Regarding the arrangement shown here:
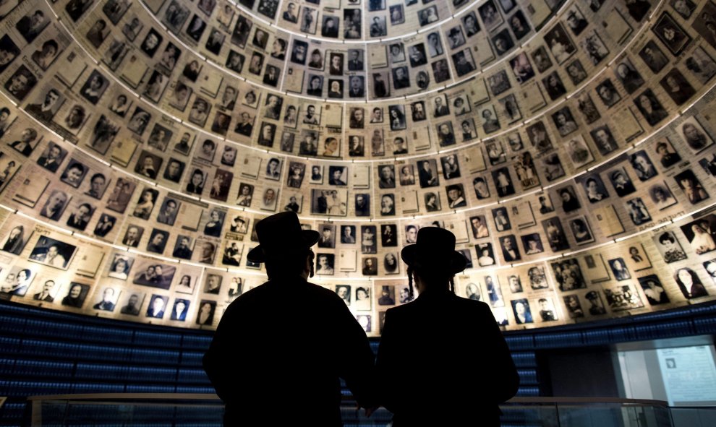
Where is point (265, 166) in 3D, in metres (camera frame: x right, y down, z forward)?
(-3.20, -1.62, 15.09)

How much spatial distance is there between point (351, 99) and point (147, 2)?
22.8ft

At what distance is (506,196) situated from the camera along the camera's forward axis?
1387cm

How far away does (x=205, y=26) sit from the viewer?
1375cm

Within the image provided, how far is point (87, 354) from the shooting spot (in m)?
10.9

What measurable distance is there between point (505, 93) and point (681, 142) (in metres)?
5.17

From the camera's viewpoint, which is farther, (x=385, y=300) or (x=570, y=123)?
(x=385, y=300)

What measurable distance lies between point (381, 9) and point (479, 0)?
352 cm

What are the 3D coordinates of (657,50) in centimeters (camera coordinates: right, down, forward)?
(707, -384, 1034)

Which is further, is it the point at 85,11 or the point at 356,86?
the point at 356,86

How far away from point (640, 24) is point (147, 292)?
14.8 meters

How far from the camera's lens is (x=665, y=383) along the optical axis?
1102 cm

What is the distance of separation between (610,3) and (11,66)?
1431 cm

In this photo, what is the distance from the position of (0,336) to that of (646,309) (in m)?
15.1

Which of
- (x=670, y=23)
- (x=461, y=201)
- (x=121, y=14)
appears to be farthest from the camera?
(x=461, y=201)

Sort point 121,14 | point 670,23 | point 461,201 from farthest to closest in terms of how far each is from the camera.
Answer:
point 461,201 → point 121,14 → point 670,23

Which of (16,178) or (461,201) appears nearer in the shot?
(16,178)

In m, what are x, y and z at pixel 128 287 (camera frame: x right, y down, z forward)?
(-6.55, 2.10, 12.52)

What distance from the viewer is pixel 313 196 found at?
15.5 m

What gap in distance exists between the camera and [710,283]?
9672 mm

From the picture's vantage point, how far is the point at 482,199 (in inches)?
564

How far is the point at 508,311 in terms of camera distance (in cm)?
1359

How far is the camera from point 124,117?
41.1 feet
